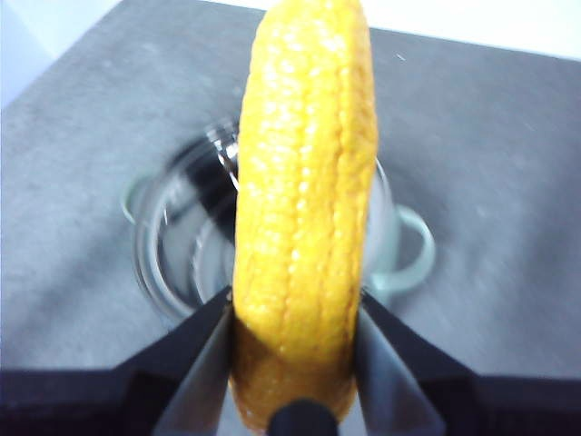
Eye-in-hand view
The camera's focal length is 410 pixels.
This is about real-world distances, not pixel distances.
### So how far is point 302,175 from point 130,279? Round it.
19in

### quick q: the yellow corn at 304,199 under 6.4in from the cam? Return a boolean.
true

### Give an estimate of the distance between the yellow corn at 304,199 and point 477,255. Round it.
16in

